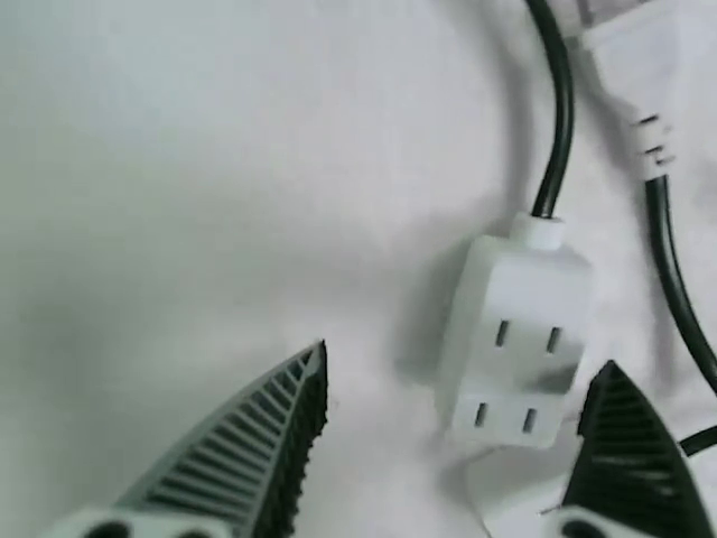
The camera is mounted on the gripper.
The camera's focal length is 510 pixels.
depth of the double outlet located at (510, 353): 12.7 centimetres
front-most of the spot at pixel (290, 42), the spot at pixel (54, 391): the spot at pixel (290, 42)
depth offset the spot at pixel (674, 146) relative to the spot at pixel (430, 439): -4.2 centimetres
